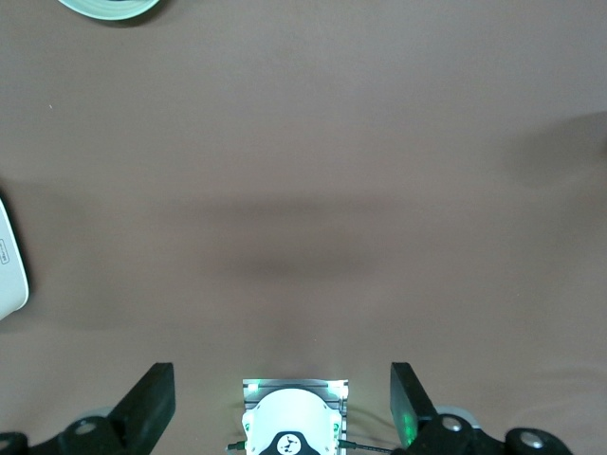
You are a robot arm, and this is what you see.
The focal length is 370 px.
Can you tell if pixel (x=28, y=316) is more than 0.29 m away from the camera? Answer yes or no.

yes

Can you tell if pixel (x=229, y=387) is more than 0.4 m away from the camera? Answer yes or no.

yes

Can you tell if pixel (x=317, y=224) is more than 1.3 m away from the camera? Answer yes or no.

no

